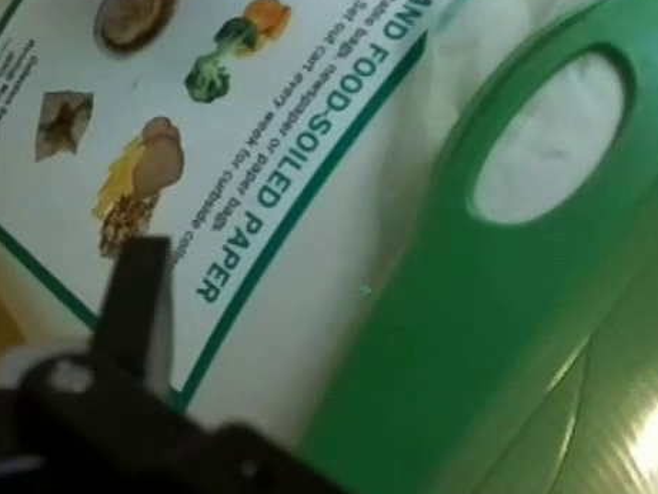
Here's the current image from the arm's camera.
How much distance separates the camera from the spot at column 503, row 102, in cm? Estimated at 22.3 centimeters.
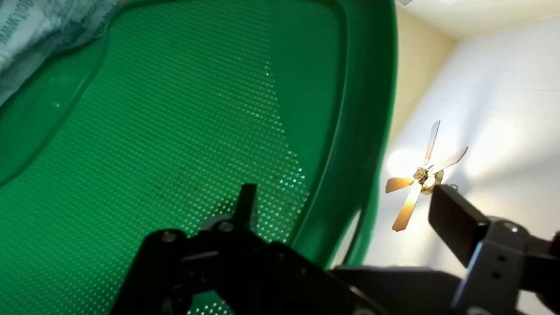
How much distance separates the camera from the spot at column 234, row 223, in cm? Estimated at 11.7 centimeters.
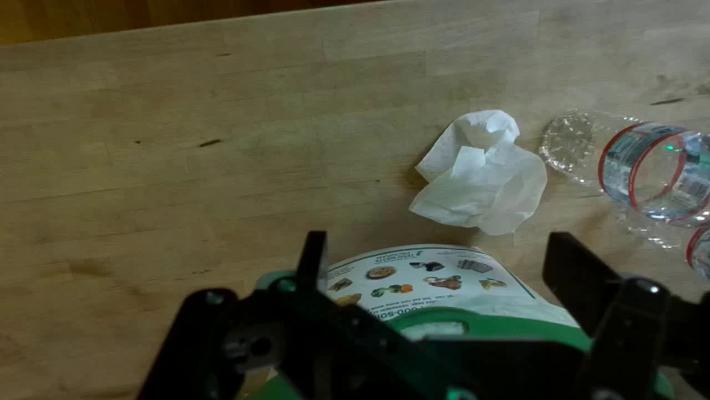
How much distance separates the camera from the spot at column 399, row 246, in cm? Estimated at 42.6 centimeters.
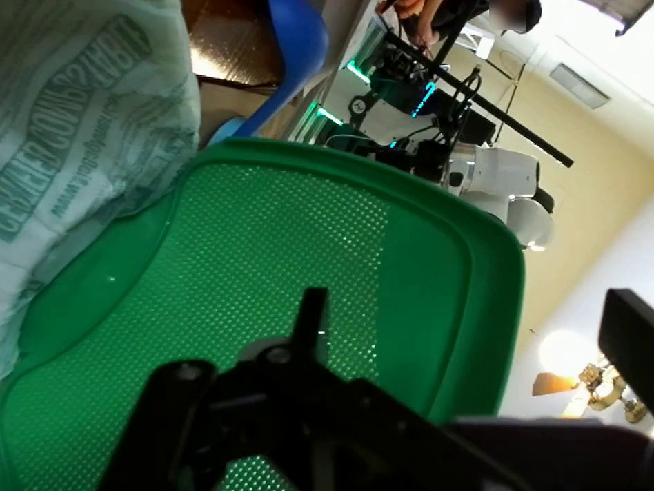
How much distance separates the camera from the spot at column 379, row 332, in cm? Estimated at 23.4 centimeters.
